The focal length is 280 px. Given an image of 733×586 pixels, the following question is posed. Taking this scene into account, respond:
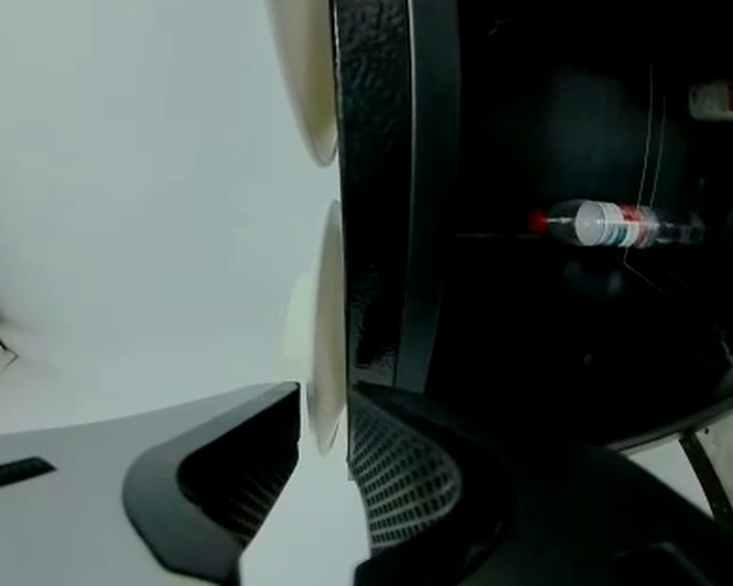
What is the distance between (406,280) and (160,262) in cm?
60.5

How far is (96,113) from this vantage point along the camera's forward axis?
32.3cm

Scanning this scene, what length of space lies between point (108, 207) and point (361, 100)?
0.665 m

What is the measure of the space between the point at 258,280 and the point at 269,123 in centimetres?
29.2

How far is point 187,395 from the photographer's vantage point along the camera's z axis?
0.768 m

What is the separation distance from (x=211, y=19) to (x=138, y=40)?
150 millimetres

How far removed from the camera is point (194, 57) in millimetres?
291

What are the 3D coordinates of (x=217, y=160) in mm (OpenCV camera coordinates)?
(-244, -215, 391)

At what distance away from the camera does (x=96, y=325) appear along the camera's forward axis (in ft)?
2.117

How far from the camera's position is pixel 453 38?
0.213 ft

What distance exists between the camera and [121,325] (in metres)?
0.630

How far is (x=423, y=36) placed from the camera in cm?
6.5

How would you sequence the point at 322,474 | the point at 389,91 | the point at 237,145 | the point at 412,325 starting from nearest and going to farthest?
the point at 389,91, the point at 412,325, the point at 237,145, the point at 322,474

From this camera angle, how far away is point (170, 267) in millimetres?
513

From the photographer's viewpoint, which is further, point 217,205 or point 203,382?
point 203,382

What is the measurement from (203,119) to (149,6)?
0.229 meters

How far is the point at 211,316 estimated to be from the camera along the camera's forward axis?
583 millimetres

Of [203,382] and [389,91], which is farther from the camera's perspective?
[203,382]

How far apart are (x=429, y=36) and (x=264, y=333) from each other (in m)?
0.610

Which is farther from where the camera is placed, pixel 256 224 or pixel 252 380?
pixel 252 380

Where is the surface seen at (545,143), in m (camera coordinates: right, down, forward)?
(0.253, -0.192, 0.331)

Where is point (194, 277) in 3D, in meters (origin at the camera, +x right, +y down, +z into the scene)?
(-0.355, -0.024, 0.524)

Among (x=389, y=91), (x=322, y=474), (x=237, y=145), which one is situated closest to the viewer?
(x=389, y=91)
